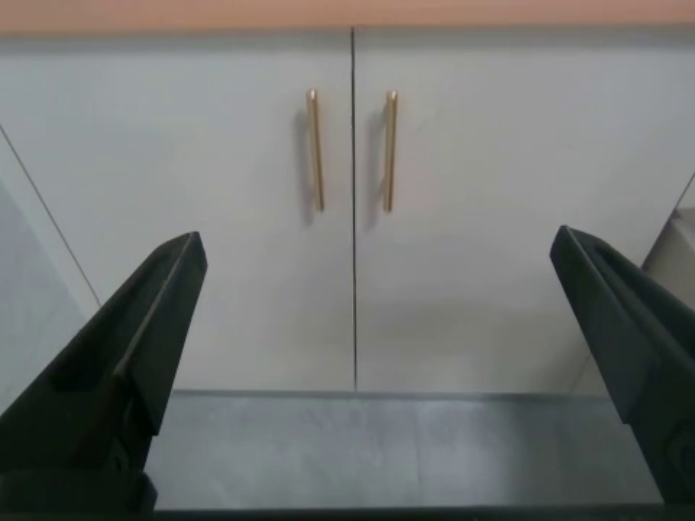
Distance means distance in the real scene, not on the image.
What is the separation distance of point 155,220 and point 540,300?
570 mm

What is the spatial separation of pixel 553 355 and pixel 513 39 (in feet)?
1.86

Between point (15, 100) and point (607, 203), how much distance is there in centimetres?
70.0

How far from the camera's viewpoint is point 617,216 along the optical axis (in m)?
0.60

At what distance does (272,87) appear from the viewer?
19.29 inches

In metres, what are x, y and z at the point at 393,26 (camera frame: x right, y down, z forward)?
(0.042, -0.216, 0.436)

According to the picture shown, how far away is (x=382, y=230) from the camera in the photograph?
0.63 metres

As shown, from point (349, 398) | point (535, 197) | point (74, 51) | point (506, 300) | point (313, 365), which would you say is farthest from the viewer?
point (349, 398)

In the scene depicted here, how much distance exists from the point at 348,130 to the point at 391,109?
0.205 ft

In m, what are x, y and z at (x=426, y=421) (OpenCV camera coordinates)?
(0.161, 0.331, 0.966)

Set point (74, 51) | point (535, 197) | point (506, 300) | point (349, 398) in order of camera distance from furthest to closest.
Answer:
1. point (349, 398)
2. point (506, 300)
3. point (535, 197)
4. point (74, 51)

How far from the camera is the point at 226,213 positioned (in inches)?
24.07

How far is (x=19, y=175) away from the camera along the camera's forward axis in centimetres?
58.3

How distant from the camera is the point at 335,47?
0.46m

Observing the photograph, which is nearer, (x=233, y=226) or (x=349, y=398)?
(x=233, y=226)

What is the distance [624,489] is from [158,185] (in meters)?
0.96

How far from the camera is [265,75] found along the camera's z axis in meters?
0.48

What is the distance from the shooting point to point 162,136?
53.5cm

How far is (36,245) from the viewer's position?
0.66 metres

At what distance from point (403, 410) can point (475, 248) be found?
1.561ft

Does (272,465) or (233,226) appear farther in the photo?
(272,465)

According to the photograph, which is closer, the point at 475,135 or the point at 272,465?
the point at 475,135

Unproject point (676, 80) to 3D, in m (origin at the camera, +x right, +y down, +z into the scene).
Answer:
(0.333, -0.182, 0.475)
